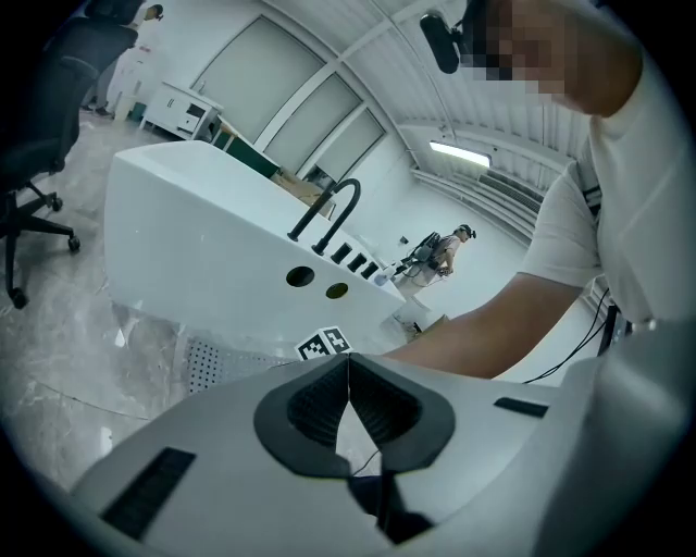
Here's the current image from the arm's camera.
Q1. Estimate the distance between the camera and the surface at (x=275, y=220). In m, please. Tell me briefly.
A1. It's about 0.53 meters away.

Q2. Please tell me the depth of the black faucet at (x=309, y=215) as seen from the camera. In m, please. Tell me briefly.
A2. It's 0.49 meters away.

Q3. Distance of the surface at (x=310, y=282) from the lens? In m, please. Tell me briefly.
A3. The depth is 0.64 meters.

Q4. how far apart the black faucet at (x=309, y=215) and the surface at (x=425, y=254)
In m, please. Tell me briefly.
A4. I get 1.77 meters.

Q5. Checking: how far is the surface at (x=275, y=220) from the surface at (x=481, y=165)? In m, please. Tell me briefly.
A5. I get 3.42 meters.

